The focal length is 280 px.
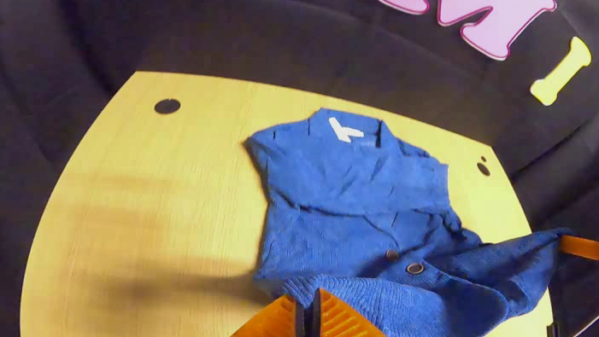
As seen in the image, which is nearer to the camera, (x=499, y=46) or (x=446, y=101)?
(x=499, y=46)

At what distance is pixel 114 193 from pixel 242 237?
8.96 inches

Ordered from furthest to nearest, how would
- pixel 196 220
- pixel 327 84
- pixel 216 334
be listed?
pixel 327 84
pixel 196 220
pixel 216 334

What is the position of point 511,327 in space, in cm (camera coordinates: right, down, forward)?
(46.1, 36.6, 35.3)

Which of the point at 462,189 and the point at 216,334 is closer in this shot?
the point at 216,334

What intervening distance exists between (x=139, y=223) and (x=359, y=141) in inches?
17.73

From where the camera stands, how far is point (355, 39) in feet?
1.635

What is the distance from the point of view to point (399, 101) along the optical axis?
2.116ft

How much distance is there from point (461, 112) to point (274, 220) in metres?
0.606

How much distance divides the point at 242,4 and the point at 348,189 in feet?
1.463

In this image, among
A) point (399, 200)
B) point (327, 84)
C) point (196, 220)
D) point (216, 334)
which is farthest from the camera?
point (327, 84)

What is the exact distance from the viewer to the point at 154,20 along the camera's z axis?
430 mm

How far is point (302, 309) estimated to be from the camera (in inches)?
4.44

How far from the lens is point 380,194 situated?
1.559ft

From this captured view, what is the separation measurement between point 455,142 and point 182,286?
781 millimetres

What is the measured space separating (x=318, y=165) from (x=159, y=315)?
1.218ft

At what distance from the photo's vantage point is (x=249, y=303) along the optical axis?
31.0 cm

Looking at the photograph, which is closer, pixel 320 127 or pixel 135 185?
pixel 135 185

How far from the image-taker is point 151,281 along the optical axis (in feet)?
0.970

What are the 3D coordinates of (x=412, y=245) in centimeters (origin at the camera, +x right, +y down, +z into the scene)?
(19.7, 14.7, 42.7)

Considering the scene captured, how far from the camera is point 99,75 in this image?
0.529 meters

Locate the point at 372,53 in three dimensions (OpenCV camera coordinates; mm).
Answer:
(153, -286, 525)

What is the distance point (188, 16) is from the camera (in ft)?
1.429
